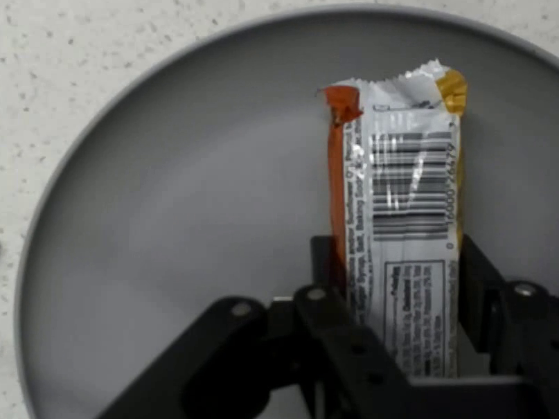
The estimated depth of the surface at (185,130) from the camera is nineteen centimetres.
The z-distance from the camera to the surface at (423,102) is fourteen centimetres.
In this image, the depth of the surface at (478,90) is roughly seventeen centimetres.
